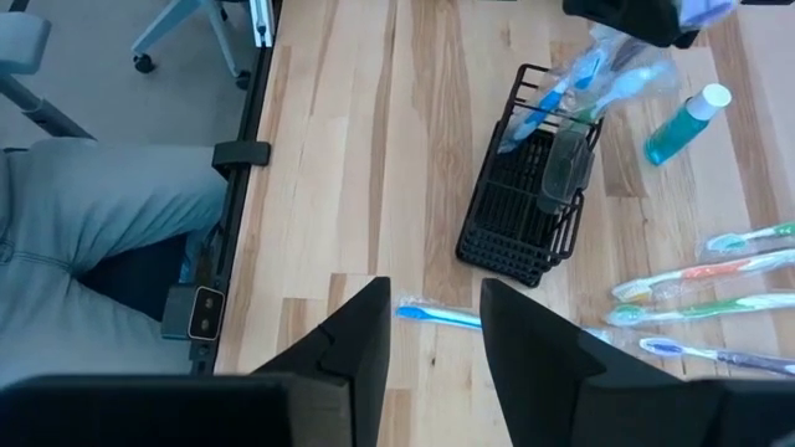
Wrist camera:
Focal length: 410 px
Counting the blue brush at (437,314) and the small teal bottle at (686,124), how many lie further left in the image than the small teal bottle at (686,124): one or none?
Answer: one
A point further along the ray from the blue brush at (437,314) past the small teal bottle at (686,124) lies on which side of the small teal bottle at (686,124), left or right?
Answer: right
